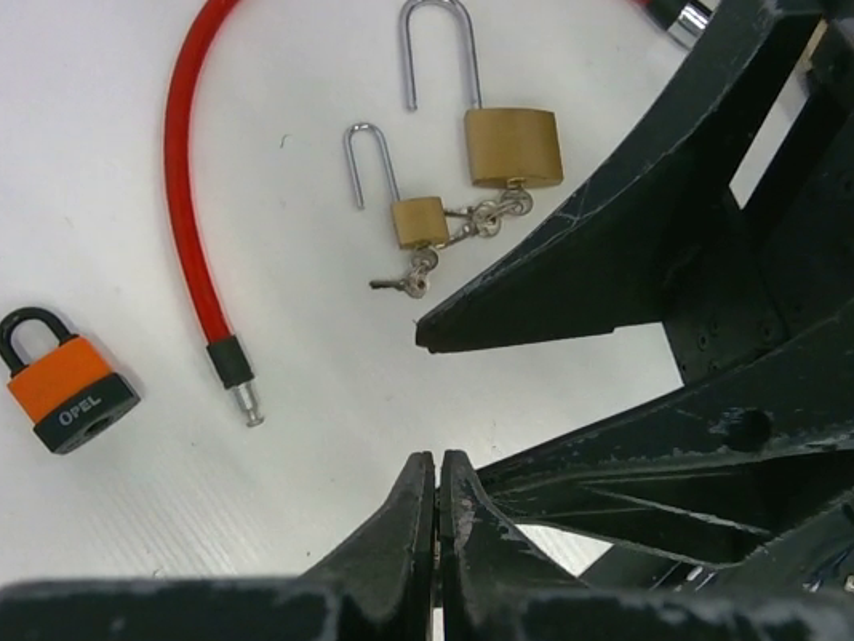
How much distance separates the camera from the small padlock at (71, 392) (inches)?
about 11.7 inches
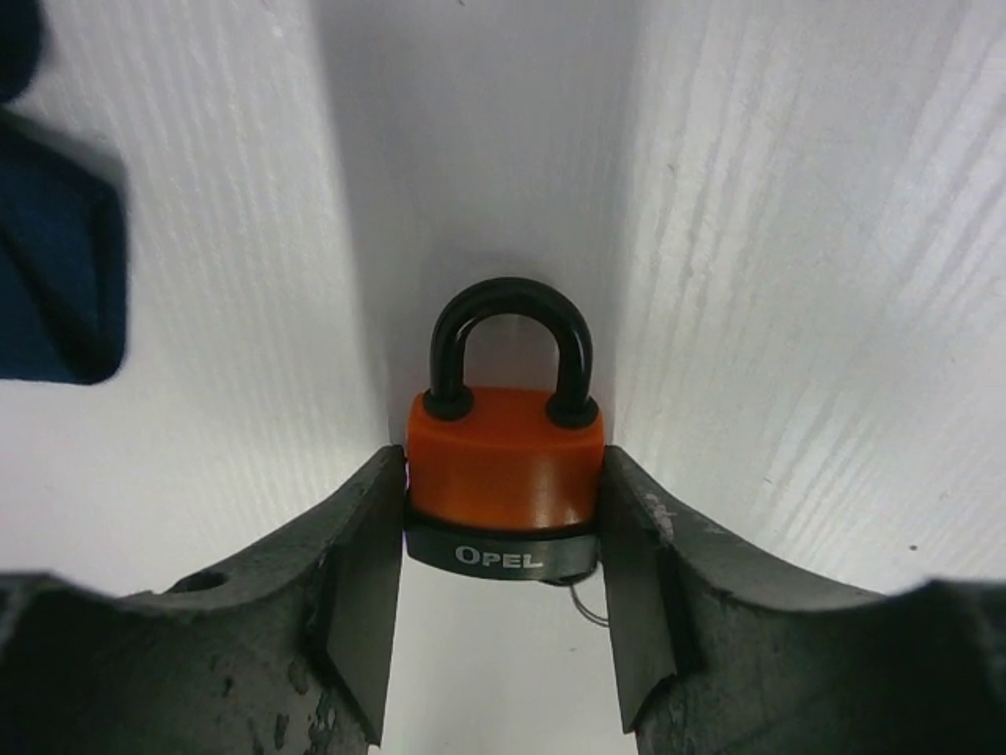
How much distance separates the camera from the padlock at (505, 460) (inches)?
about 4.7 inches
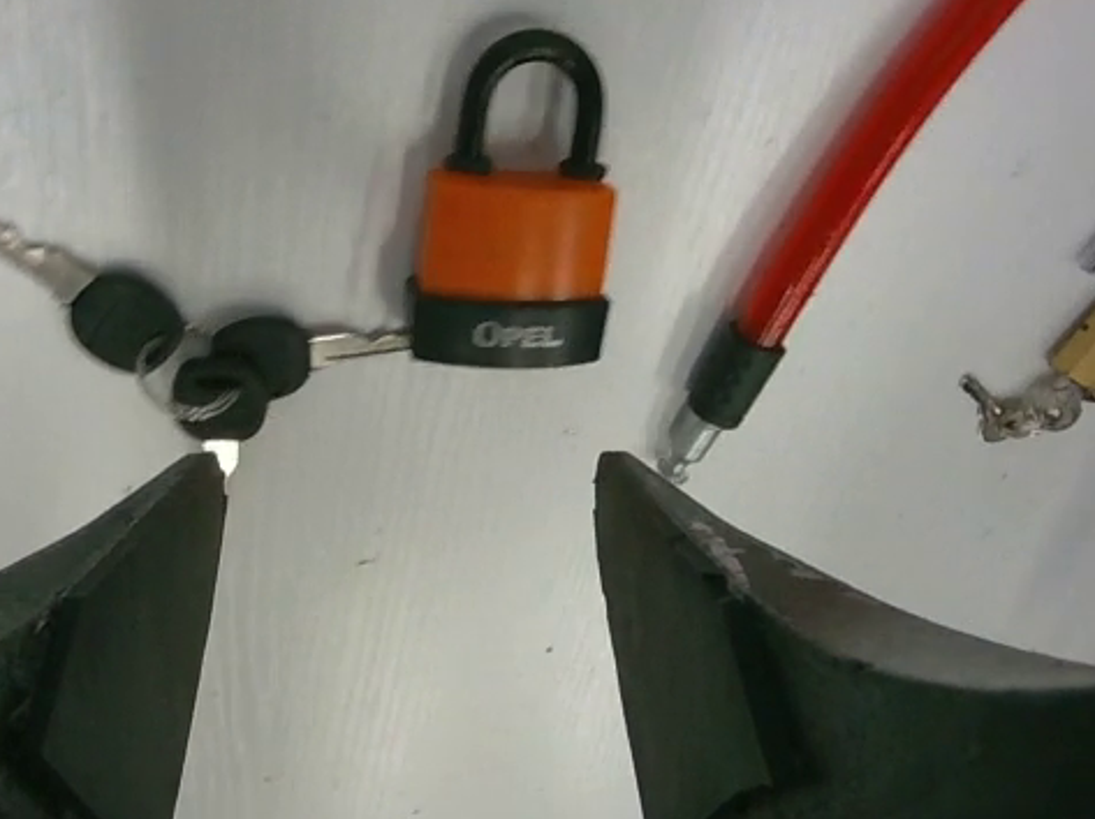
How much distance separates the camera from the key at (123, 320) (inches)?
about 7.7 inches
